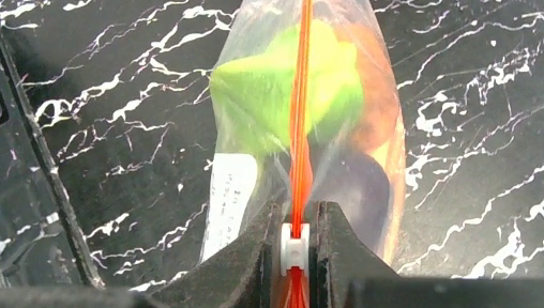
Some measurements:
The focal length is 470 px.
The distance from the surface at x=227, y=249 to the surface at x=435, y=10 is 39.7 cm.
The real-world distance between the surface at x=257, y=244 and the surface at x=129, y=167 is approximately 36.1 cm.
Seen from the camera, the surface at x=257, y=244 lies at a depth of 10.6 cm.
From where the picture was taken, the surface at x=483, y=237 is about 36.6 cm away.
